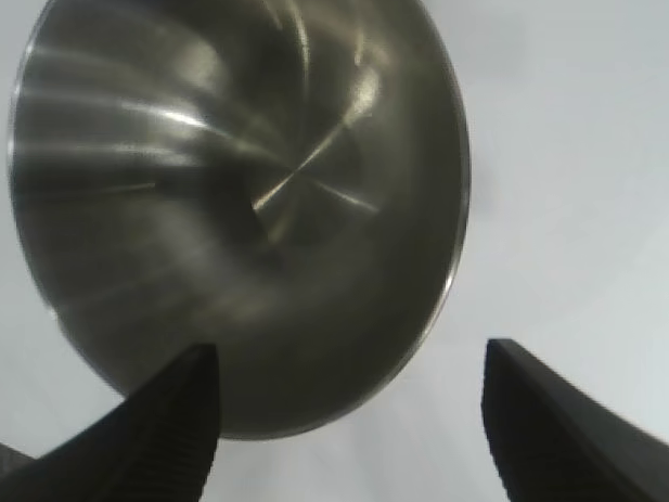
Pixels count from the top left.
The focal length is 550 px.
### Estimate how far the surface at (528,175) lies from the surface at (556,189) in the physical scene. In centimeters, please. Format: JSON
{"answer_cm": 1.3}

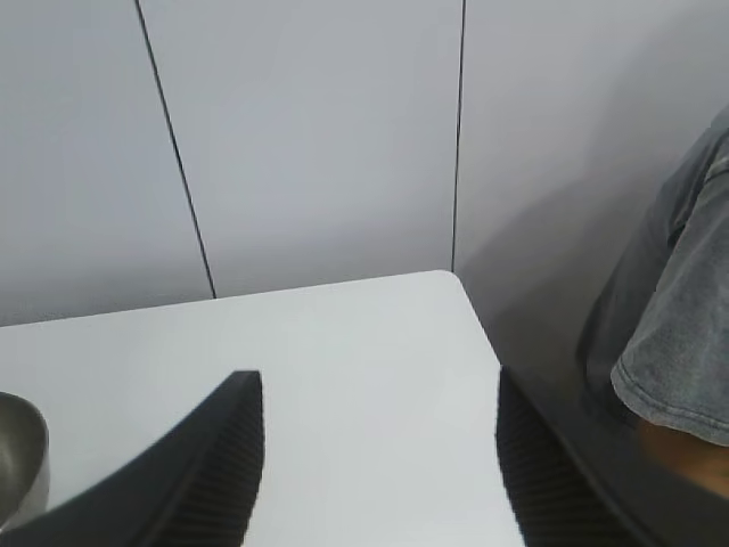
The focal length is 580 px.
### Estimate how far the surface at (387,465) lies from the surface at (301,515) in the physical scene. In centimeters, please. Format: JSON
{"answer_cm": 9.1}

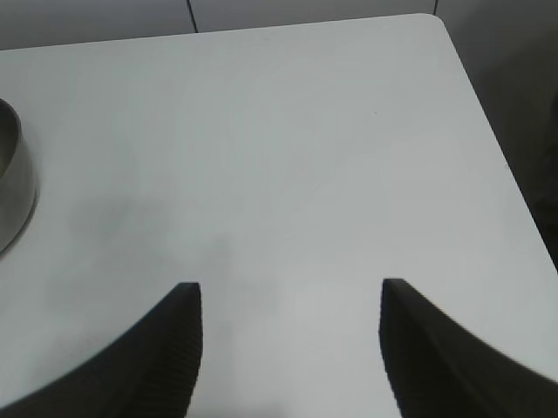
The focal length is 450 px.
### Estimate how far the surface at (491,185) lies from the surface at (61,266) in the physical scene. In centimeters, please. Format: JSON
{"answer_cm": 37.2}

